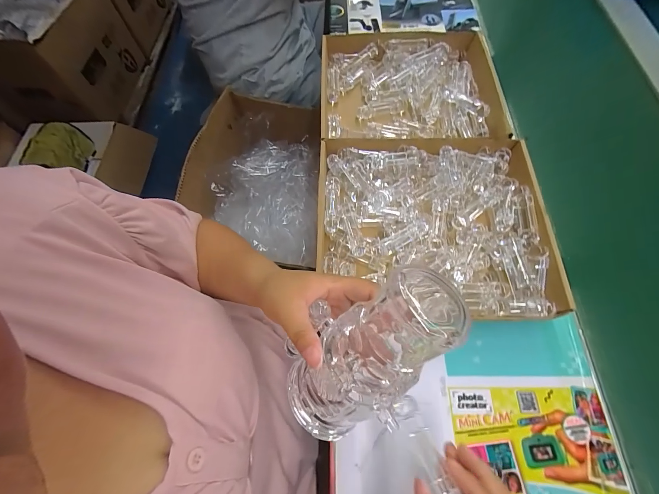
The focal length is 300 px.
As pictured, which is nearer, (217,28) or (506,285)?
(506,285)

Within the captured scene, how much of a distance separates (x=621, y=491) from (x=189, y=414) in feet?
1.526

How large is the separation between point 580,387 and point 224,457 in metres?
0.415

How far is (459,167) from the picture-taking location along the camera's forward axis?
1.492ft

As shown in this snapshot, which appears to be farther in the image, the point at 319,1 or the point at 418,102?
the point at 319,1

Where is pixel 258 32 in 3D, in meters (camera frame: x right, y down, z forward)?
(-0.168, -0.506, 0.695)

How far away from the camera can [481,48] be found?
57.5 cm

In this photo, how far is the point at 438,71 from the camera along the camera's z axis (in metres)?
0.550

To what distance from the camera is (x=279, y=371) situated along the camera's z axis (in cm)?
44.5

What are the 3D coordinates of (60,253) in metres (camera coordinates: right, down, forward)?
(-0.186, 0.005, 0.204)

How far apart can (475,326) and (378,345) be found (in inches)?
10.51

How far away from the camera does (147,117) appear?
1.577m

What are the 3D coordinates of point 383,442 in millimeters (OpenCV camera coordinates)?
(64, 234, 352)

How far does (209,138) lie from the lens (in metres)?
0.809

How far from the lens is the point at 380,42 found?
56.6 cm

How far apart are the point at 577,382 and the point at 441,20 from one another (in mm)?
749

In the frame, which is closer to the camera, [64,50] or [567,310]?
[567,310]

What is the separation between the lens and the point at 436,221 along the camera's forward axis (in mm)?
445

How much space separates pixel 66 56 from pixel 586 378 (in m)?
2.048

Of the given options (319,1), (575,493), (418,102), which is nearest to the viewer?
(575,493)

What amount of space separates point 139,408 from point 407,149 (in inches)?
17.59

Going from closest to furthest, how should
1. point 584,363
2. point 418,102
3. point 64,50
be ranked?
point 584,363
point 418,102
point 64,50

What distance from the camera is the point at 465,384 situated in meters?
0.374
